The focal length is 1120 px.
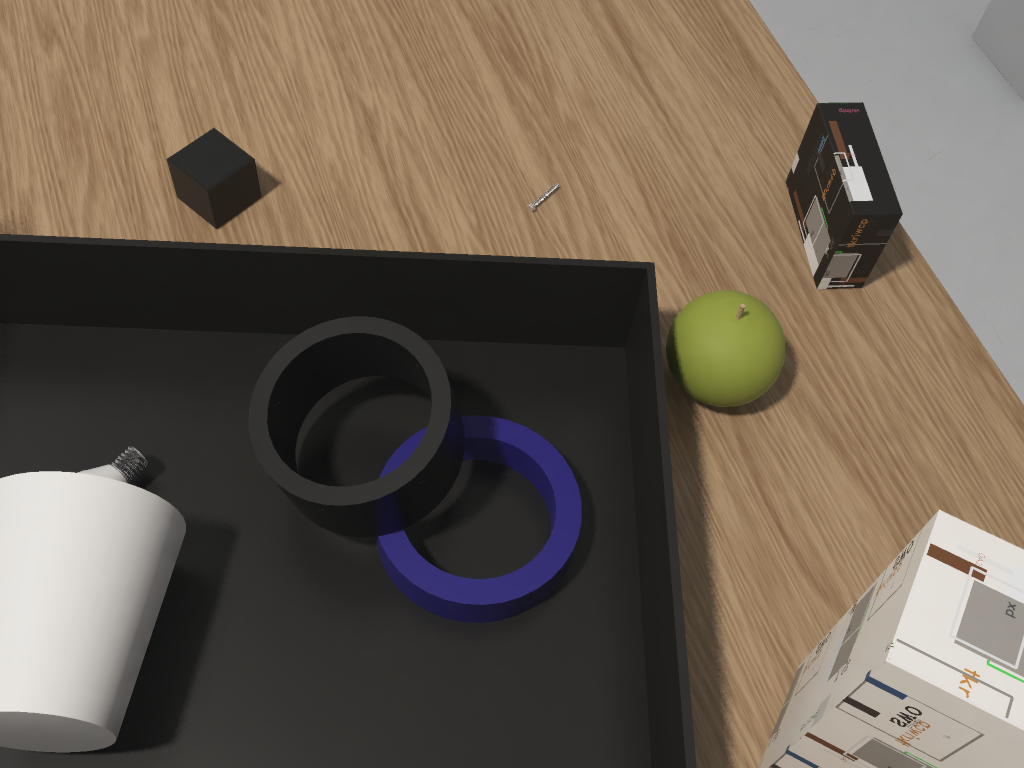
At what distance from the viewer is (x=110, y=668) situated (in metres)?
0.451

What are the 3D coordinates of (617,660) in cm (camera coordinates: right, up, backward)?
(5.0, -13.1, -53.0)

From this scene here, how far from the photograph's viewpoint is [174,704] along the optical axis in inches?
19.90

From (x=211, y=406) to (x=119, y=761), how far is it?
183 mm

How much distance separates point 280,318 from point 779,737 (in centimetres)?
32.8

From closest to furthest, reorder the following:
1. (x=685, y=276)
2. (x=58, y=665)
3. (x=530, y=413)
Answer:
(x=58, y=665) < (x=530, y=413) < (x=685, y=276)

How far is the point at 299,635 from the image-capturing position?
52.6 cm

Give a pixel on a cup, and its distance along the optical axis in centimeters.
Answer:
(77,604), 44.7 centimeters

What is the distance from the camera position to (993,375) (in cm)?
63.7

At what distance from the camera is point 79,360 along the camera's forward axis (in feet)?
1.961

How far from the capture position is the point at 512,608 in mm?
528

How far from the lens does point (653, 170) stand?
0.703 metres

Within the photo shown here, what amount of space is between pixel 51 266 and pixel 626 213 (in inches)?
12.93

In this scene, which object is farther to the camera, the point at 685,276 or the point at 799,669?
the point at 685,276

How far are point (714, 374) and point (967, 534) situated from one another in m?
0.202

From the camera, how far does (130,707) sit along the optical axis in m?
0.503

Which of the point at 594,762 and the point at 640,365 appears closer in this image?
the point at 594,762

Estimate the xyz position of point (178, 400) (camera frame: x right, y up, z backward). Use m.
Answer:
(-0.176, -0.009, -0.589)
